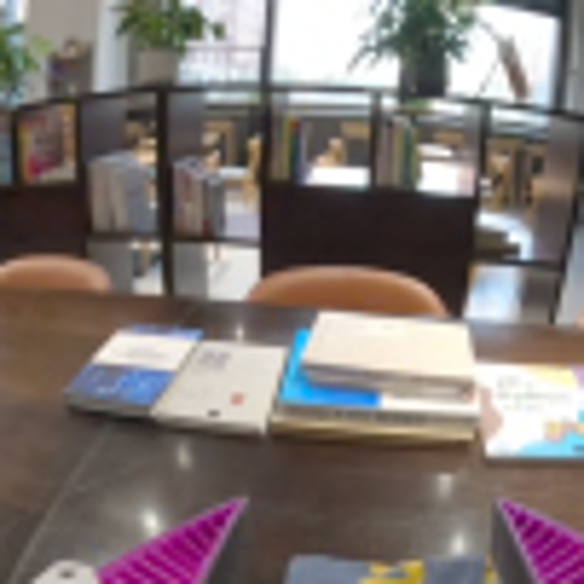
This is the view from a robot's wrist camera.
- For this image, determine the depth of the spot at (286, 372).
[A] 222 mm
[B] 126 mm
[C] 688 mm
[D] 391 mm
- C
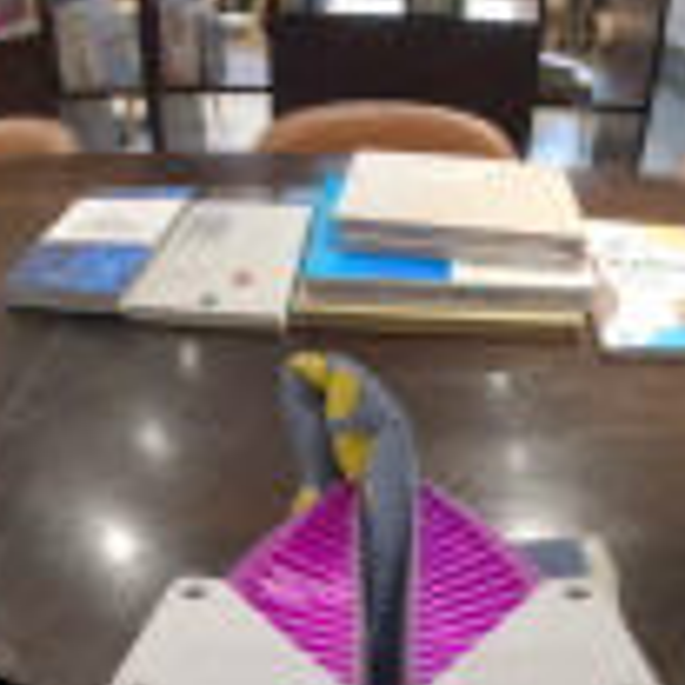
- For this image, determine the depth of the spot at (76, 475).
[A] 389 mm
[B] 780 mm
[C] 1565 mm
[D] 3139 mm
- A
